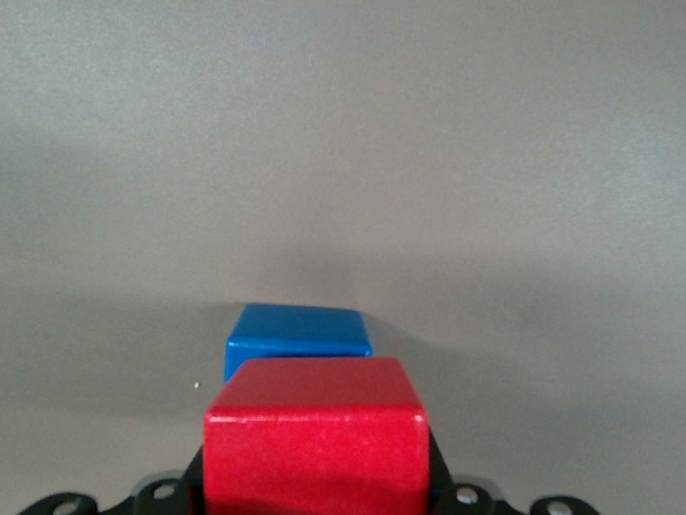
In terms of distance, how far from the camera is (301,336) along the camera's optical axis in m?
0.178

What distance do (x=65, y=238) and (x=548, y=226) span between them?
0.203 meters

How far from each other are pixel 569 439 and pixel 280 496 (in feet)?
0.558

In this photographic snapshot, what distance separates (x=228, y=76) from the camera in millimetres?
202

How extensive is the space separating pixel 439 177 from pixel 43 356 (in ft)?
0.605

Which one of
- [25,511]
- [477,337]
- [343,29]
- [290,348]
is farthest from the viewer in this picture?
[477,337]

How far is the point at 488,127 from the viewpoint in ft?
0.685

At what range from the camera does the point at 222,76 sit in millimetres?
202

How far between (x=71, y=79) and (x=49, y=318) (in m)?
0.098

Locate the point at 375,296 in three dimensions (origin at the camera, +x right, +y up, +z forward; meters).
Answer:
(0.014, -0.017, 0.218)

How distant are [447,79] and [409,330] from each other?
10.7 centimetres

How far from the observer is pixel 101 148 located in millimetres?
205

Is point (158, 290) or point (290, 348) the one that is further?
point (158, 290)

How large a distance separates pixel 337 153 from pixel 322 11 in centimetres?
5.5

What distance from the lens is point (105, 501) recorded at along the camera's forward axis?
229 millimetres

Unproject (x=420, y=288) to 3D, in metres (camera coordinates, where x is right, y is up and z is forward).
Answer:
(0.033, -0.013, 0.218)

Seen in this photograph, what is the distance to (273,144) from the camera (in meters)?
0.207

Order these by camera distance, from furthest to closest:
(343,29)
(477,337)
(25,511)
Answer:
1. (477,337)
2. (343,29)
3. (25,511)

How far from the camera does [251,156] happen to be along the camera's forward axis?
20.7cm

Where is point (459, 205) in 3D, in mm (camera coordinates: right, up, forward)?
(49, 22, 213)

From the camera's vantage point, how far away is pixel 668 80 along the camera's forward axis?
20.8cm
